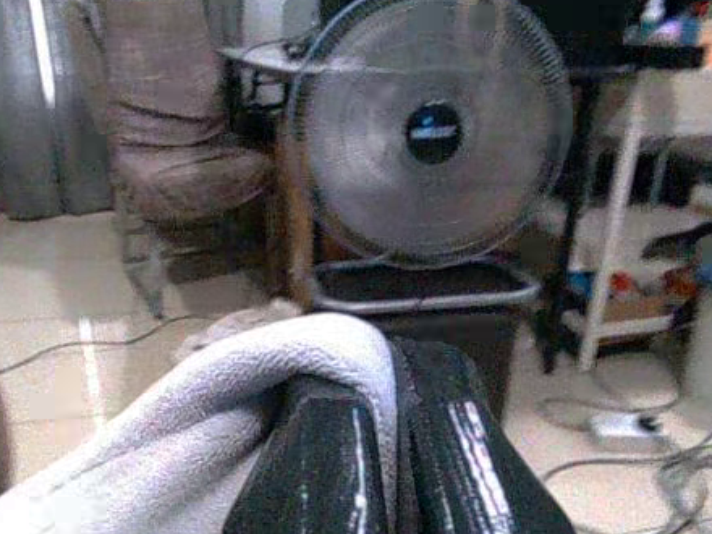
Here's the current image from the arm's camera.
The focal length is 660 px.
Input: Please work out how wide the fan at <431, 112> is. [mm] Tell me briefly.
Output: The breadth of the fan at <431, 112> is about 438 millimeters.
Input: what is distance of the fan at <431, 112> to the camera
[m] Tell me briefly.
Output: From the lens, the fan at <431, 112> is about 1.015 meters away.
